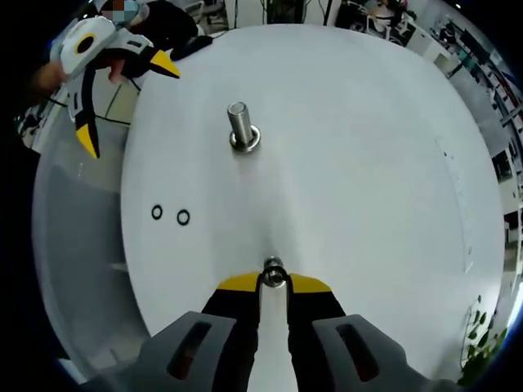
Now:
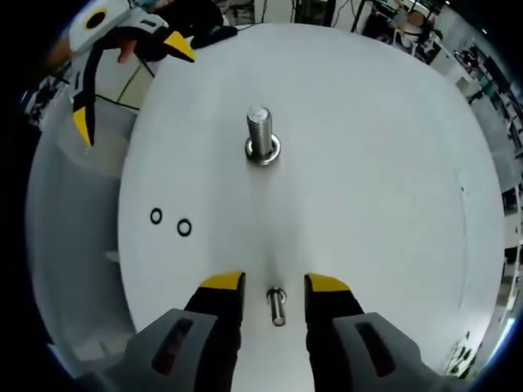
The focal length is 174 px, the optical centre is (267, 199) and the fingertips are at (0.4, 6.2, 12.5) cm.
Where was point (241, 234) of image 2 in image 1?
[234, 217]
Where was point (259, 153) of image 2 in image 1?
[242, 142]
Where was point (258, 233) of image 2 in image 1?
[249, 215]
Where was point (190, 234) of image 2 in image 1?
[188, 223]
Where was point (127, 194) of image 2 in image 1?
[128, 197]
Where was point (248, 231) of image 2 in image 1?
[240, 213]
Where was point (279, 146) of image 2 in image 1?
[259, 134]
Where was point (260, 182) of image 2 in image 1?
[245, 167]
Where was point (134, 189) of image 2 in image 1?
[134, 191]
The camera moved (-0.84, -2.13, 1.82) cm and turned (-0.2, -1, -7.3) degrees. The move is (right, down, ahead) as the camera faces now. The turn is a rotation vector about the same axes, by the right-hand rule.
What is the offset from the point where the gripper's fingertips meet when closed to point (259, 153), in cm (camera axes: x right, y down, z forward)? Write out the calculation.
In image 1: (242, 142)
Lens distortion: too large to triangulate
Estimated depth ≈ 16.2 cm
Right of the camera = (x − centre x) × depth ÷ focal length = (259 − 267) × 16.2 ÷ 174 = -0.7 cm
Down from the camera = (y − centre y) × depth ÷ focal length = (153 − 199) × 16.2 ÷ 174 = -4.3 cm
Offset = (right, down, depth) − fingertips = (-0.7, -4.3, 16.2) − (0.4, 6.2, 12.5) = (-1.1, -10.5, 3.7) cm
Between the fingers? no
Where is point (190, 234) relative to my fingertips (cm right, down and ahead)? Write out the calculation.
In image 1: (188, 223)
Lens distortion: too large to triangulate
Estimated depth ≈ 16.6 cm
Right of the camera ≈ -8.1 cm
Down from the camera ≈ 3.6 cm
Offset = (right, down, depth) − fingertips = (-8.1, 3.6, 16.6) − (0.4, 6.2, 12.5) = (-8.5, -2.6, 4.1) cm
Between the fingers? no
